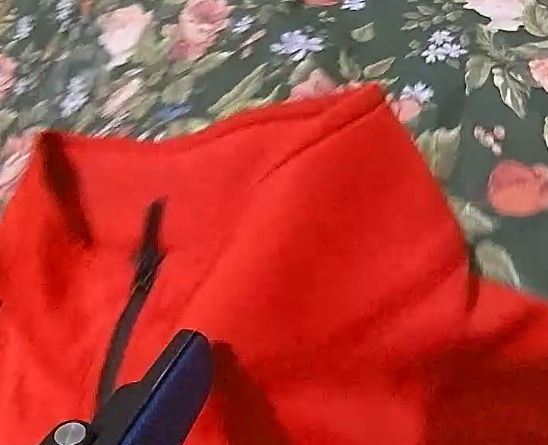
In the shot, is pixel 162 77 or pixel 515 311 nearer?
pixel 515 311

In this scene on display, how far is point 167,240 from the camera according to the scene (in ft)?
0.576

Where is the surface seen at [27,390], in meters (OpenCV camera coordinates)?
(-0.106, 0.068, 0.171)

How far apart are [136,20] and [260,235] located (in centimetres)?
26.6

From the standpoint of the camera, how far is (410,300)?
12.6cm

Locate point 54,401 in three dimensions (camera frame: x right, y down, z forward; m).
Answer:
(-0.087, 0.067, 0.160)

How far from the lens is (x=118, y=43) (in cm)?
32.9

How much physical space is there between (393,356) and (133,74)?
0.265 m

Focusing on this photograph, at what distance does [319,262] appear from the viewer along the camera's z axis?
5.09 inches

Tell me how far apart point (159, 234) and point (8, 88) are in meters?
0.335

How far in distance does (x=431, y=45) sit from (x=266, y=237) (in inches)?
5.81

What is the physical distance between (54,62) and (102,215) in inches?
9.16

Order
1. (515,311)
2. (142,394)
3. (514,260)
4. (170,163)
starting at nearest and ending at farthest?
(142,394), (515,311), (514,260), (170,163)

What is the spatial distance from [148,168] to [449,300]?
0.447ft

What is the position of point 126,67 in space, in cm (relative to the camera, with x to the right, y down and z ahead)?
(-11.0, -10.7, 32.0)

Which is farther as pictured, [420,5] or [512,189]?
[420,5]

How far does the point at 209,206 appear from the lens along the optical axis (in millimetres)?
168

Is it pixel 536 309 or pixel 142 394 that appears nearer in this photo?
pixel 142 394

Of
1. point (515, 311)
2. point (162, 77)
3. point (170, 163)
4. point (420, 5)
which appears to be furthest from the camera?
point (162, 77)

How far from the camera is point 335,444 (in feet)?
0.407

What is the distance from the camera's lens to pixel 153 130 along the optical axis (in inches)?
9.18

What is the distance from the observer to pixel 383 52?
222mm

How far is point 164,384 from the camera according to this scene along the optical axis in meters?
0.097
